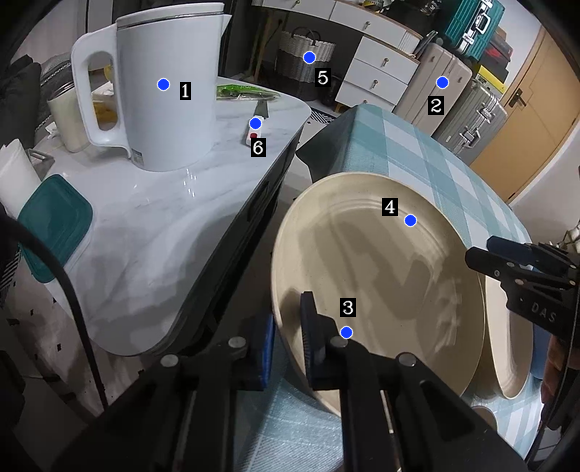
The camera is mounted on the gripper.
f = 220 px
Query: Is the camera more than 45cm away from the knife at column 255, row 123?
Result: nope
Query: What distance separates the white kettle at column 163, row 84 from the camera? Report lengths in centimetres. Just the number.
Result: 16.8
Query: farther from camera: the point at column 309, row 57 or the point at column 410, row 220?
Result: point at column 309, row 57
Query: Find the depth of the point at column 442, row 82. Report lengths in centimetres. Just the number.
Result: 76.3
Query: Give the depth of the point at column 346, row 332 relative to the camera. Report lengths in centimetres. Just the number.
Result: 12.9
